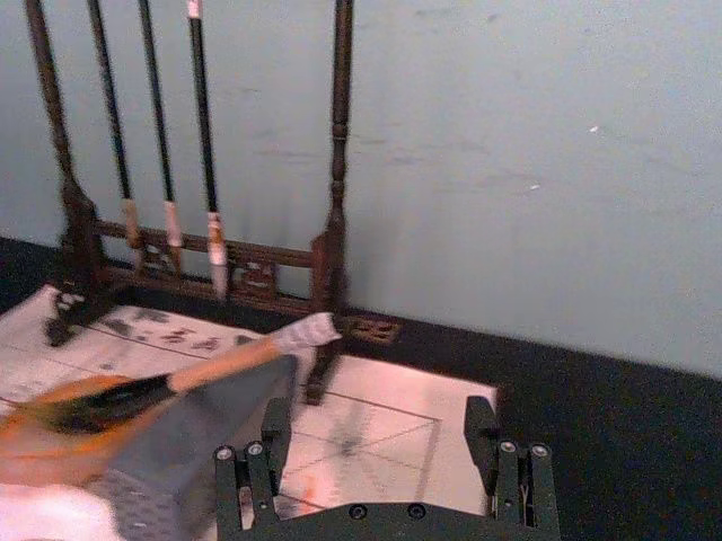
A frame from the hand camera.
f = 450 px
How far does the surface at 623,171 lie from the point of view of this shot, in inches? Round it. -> 14in.
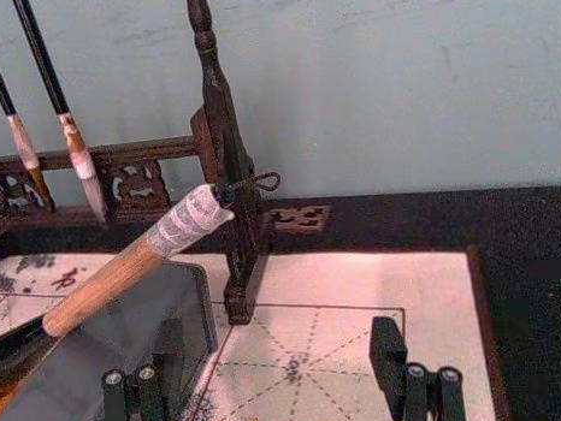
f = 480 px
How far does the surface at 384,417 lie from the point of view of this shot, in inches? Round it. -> 9in.
